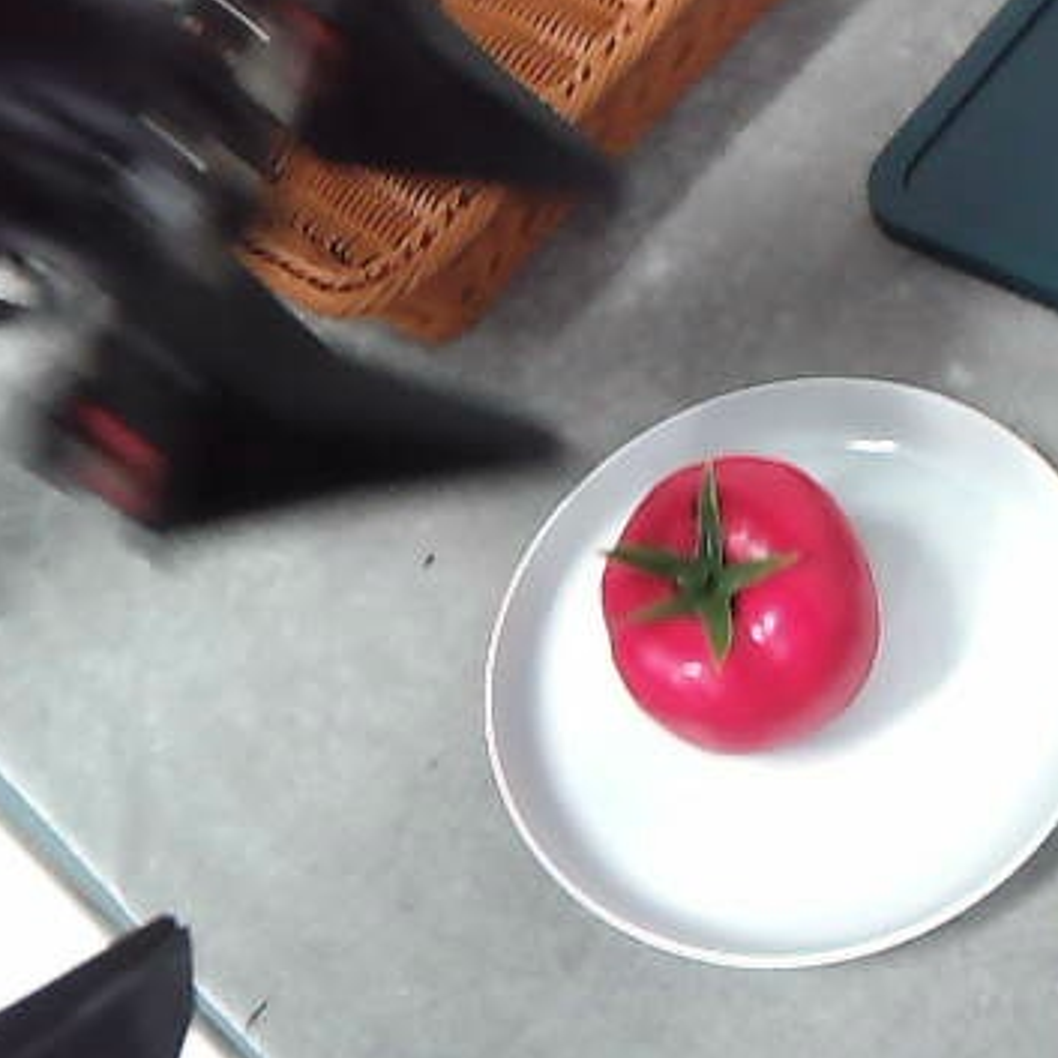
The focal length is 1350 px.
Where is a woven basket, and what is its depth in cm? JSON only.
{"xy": [415, 253], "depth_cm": 45.6}
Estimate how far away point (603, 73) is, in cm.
45.6
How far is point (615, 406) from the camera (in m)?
0.47
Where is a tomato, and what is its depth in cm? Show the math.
Location: (741, 603)
Edges: (692, 466), (784, 742)
Span in pixels = √((784 − 692)² + (742 − 466)²) = 291 px
True span ≈ 7.9 cm
Depth = focal length × true span / span in pixels = 1350 × 7.9 / 291 = 36.6 cm
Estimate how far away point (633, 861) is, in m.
0.39
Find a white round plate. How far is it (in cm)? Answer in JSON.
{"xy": [828, 846], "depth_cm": 37.7}
